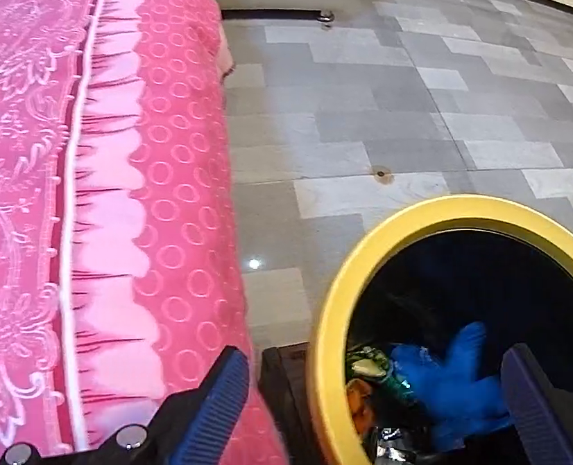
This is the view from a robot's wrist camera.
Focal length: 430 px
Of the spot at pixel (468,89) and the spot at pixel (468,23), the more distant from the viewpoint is the spot at pixel (468,23).
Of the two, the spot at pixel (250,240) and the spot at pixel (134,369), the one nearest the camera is the spot at pixel (134,369).
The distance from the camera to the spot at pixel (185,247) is 22.8 cm.
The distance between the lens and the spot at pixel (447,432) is 37.4 cm.
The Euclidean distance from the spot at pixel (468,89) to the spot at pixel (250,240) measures 81.5 cm.
